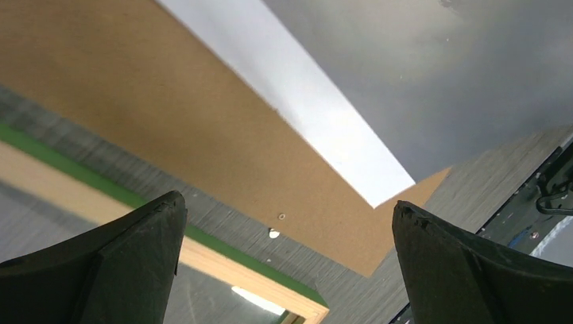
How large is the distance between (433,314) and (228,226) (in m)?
0.15

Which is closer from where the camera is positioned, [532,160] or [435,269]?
[435,269]

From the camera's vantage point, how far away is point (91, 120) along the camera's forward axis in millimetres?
169

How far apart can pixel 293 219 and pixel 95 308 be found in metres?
0.17

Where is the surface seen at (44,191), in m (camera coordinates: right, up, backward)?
(-0.111, -0.014, -0.159)

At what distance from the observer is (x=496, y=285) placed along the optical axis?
7.1 centimetres

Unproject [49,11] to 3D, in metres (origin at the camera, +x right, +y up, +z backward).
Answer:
(-0.100, 0.064, -0.147)

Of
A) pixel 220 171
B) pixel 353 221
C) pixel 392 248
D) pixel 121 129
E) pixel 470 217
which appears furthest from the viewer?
pixel 470 217

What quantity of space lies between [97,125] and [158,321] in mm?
101

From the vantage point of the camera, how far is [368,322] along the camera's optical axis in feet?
1.07

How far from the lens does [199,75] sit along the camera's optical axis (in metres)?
0.18

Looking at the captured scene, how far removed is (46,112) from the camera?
16.1cm

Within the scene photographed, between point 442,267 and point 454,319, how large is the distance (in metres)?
0.01

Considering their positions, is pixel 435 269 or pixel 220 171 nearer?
pixel 435 269

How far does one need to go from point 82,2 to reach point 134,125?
58 millimetres

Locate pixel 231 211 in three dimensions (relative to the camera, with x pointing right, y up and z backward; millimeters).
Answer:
(-35, -32, -221)

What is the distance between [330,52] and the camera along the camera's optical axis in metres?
0.20

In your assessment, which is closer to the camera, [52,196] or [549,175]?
[52,196]

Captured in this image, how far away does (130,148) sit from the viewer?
0.593 feet

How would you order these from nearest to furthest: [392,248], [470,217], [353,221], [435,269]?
[435,269] < [353,221] < [392,248] < [470,217]

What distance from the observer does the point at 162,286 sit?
0.402 ft

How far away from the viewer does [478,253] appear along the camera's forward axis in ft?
0.27

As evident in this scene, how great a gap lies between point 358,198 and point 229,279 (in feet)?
0.36
